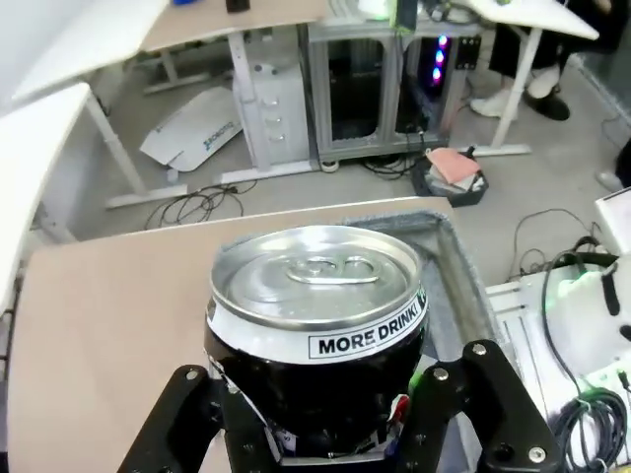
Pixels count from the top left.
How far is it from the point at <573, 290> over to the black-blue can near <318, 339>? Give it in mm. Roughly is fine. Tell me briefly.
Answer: Just about 505 millimeters.
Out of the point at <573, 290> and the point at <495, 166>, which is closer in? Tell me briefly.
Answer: Closer: the point at <573, 290>
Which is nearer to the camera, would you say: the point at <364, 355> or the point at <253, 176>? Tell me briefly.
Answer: It looks like the point at <364, 355> is nearer.
